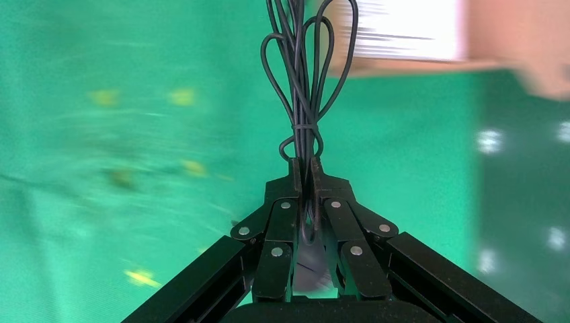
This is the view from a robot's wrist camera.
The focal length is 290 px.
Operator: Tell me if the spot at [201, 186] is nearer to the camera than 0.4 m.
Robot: yes
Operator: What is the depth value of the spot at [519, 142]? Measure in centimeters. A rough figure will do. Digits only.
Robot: 37
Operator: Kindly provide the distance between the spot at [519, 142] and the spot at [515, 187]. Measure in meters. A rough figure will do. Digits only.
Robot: 0.06
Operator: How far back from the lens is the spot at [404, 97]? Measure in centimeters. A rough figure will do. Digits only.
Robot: 31
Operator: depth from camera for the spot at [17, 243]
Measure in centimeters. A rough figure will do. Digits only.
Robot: 21
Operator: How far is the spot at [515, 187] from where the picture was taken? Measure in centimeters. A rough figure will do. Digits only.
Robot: 38
